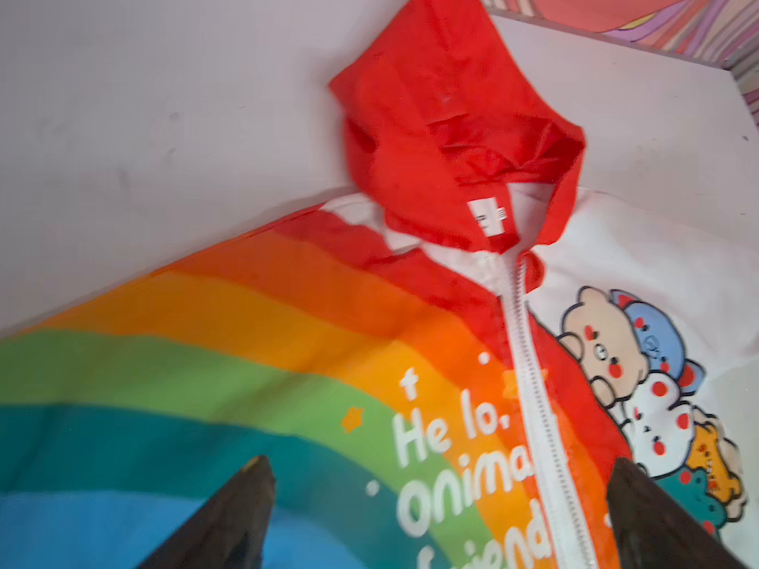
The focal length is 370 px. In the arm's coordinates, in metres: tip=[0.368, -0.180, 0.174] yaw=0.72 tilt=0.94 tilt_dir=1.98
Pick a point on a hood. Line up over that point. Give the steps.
Hood: at (453, 130)
Going straight down, the gripper lands at: (338, 456)
Gap right in the image ≈ 0.075 m
Gap up in the image ≈ 0.244 m
Image right, in the arm's axes = (cos(yaw), sin(yaw)) = (cos(0.72), sin(0.72)) = (0.752, 0.659)
Image up, in the arm's axes = (-sin(yaw), cos(yaw)) = (-0.659, 0.752)
Move = gap right × image right + gap up × image up = 0.075 × (0.752, 0.659) + 0.244 × (-0.659, 0.752) = (-0.104, 0.233) m
New position = tip + move = (0.368, -0.180) + (-0.104, 0.233) = (0.264, 0.053) m
Length of the move = √((-0.104)² + 0.233²) = 0.255 m
Lined up before moving (within 0.02 m)? 0.255 ≥ 0.02, so no
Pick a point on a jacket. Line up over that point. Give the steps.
Jacket: at (472, 331)
Going straight down, the gripper lands at: (338, 456)
Gap right in the image ≈ 0.092 m
Gap up in the image ≈ 0.079 m
Image right, in the arm's axes = (cos(yaw), sin(yaw)) = (cos(0.72), sin(0.72)) = (0.752, 0.659)
Image up, in the arm's axes = (-sin(yaw), cos(yaw)) = (-0.659, 0.752)
Move = gap right × image right + gap up × image up = 0.092 × (0.752, 0.659) + 0.079 × (-0.659, 0.752) = (0.017, 0.120) m
New position = tip + move = (0.368, -0.180) + (0.017, 0.120) = (0.385, -0.060) m
Length of the move = √(0.017² + 0.120²) = 0.121 m
Lined up before moving (within 0.02 m)? 0.121 ≥ 0.02, so no
